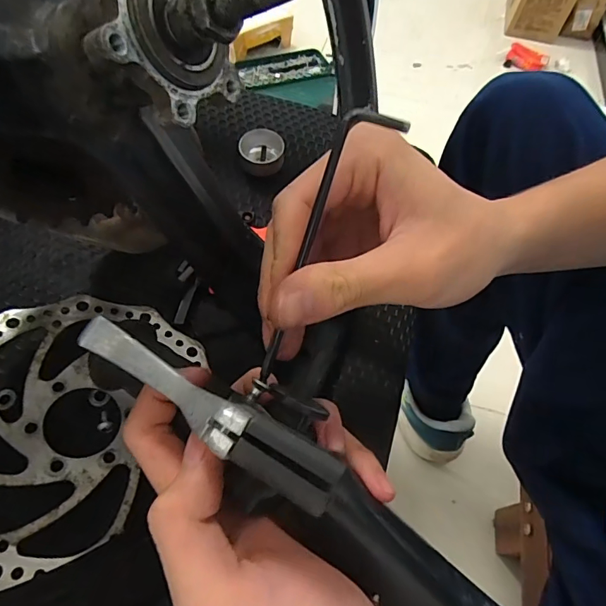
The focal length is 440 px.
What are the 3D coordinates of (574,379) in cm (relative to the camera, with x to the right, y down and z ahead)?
(21.6, 6.1, 35.9)

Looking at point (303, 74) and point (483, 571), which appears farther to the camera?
point (303, 74)

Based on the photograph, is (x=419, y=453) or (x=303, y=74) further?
(x=303, y=74)

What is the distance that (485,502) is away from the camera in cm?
66.2

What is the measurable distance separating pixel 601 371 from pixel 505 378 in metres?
0.398

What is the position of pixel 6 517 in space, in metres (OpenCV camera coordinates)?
(-0.138, 0.099, 0.206)

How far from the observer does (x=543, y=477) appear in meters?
0.361

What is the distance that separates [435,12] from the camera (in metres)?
1.362

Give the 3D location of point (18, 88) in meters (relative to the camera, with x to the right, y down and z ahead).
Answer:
(-0.088, -0.067, 0.135)

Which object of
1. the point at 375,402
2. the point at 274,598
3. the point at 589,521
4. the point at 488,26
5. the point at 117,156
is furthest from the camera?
the point at 488,26

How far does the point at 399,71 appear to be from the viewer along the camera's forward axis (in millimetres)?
1226

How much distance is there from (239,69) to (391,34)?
1.592 feet

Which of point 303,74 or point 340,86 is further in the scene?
point 303,74

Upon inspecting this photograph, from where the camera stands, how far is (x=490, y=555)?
0.623 m

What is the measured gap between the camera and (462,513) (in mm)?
647

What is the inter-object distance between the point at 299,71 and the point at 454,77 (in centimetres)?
43.3

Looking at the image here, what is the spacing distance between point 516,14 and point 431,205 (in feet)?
4.730

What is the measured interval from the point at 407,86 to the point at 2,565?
1282mm

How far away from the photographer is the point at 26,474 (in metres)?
0.217

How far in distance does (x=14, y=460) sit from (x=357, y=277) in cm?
19.2

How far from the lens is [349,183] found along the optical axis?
17.2 cm

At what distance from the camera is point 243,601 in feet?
0.419

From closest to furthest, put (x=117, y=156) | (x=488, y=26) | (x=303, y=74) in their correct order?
(x=117, y=156) < (x=303, y=74) < (x=488, y=26)
